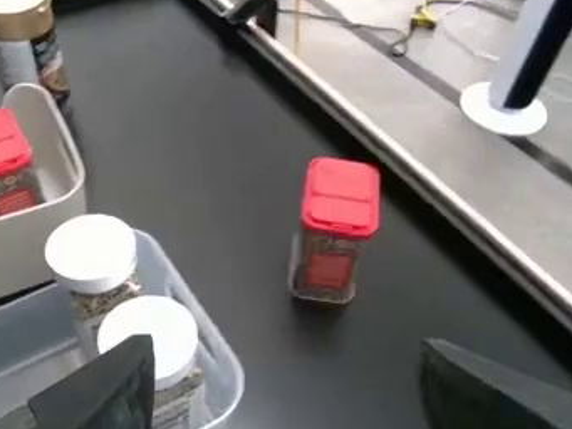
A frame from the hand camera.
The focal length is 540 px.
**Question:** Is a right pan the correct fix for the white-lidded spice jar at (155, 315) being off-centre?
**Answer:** No.

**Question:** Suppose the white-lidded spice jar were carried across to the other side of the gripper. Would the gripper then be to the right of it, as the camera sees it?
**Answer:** No.

